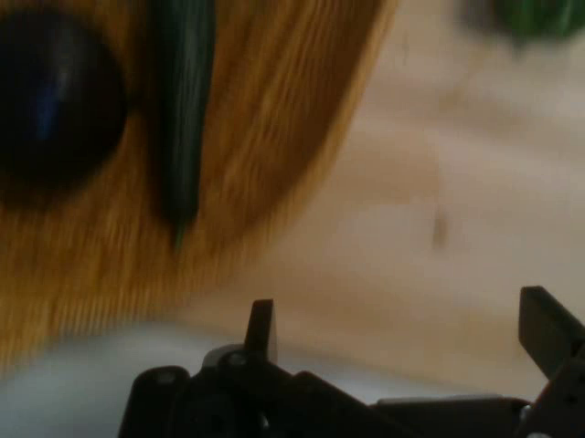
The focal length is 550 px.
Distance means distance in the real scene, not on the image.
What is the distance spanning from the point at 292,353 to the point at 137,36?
0.634 feet

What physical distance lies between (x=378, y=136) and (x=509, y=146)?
79 mm

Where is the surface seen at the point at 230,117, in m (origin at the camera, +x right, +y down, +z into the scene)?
(-0.035, -0.056, 0.306)

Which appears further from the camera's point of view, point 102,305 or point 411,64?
point 411,64

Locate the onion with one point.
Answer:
(56, 100)

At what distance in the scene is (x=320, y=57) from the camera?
308 millimetres

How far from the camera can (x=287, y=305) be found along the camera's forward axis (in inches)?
11.82

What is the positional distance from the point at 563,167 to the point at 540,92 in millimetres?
49

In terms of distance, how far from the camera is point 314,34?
312 mm

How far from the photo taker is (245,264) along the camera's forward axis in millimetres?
290

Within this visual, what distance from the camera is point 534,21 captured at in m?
0.329

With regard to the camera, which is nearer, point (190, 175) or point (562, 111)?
point (190, 175)

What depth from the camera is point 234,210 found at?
0.296 metres

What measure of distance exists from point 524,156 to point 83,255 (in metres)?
0.256

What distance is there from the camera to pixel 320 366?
0.295m

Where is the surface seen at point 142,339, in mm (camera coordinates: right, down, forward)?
(-79, 64, 290)

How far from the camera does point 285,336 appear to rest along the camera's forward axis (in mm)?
296
